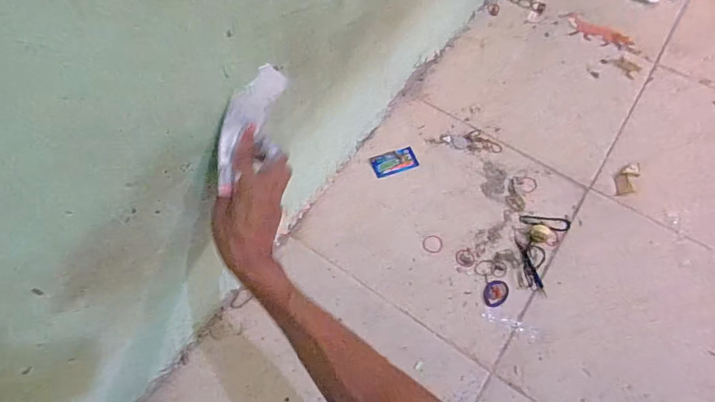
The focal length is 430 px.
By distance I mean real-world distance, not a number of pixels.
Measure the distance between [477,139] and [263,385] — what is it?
1.953 feet

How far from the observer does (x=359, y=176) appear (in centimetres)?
80.1

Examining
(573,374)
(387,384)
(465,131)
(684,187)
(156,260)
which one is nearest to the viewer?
(387,384)

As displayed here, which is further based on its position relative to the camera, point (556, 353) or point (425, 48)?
point (425, 48)

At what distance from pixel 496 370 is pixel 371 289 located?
0.222m

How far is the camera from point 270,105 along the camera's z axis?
493 millimetres

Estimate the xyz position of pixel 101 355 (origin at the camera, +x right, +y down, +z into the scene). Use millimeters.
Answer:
(-285, 172, 460)

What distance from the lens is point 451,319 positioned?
67.1 centimetres

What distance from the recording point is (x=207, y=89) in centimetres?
40.1

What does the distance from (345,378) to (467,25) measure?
0.905 metres

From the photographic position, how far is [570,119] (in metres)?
0.915

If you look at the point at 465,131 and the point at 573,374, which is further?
the point at 465,131

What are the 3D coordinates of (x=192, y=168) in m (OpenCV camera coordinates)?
(-0.168, -0.033, 0.434)

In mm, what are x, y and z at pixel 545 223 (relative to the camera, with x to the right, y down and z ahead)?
(331, 40, 762)

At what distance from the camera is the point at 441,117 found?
88.6 centimetres

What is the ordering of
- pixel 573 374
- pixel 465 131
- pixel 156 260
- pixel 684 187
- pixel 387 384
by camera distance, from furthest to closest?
pixel 684 187 > pixel 465 131 > pixel 573 374 > pixel 156 260 > pixel 387 384

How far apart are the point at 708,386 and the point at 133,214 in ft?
2.661

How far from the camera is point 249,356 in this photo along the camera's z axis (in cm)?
62.2

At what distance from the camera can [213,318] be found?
2.139 feet

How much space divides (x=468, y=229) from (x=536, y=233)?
0.116 meters

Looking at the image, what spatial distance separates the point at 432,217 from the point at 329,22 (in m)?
0.380

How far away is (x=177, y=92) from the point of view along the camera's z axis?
1.248 ft

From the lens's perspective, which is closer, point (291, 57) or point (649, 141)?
point (291, 57)
